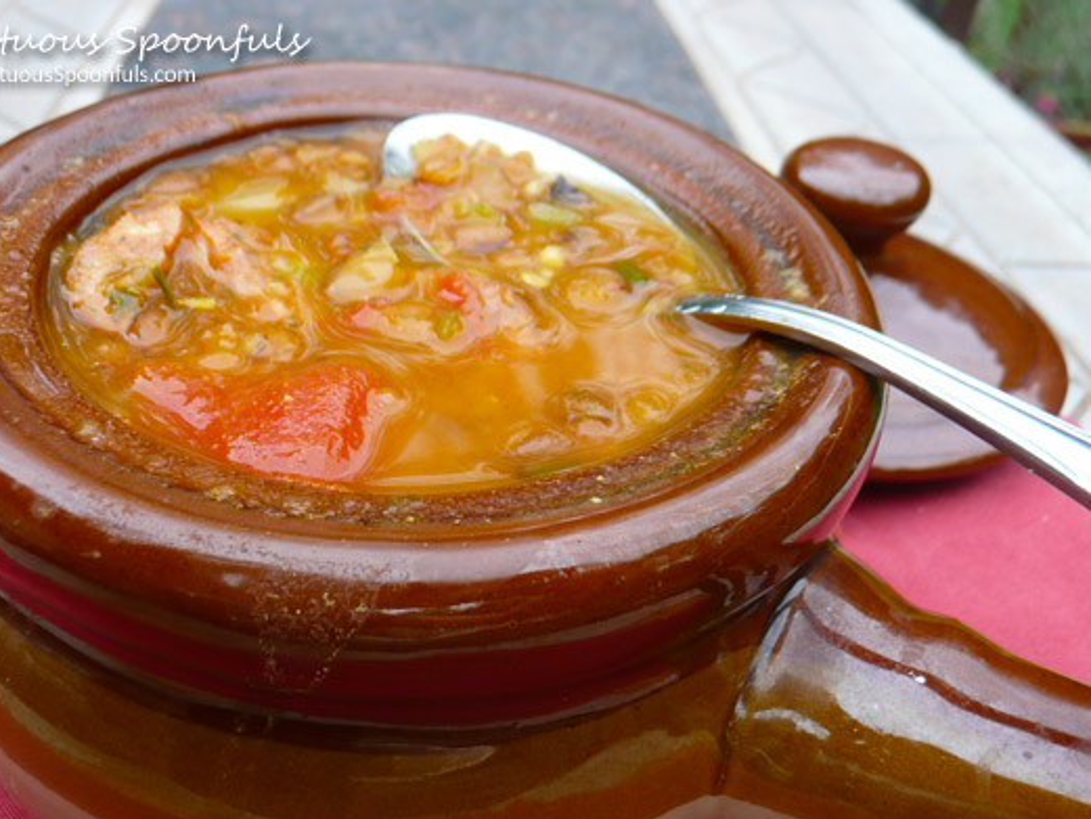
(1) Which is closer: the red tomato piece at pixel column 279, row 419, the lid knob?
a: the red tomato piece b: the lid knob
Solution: a
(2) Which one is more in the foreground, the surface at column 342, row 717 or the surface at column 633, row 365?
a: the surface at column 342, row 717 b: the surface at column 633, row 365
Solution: a
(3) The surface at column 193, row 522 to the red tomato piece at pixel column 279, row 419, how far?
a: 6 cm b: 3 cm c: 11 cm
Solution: b
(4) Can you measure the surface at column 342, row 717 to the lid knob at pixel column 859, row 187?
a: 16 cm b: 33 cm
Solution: a
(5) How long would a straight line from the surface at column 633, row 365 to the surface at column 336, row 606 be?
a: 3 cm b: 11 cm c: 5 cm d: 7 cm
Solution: d
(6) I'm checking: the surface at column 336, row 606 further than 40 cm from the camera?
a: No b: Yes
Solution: a
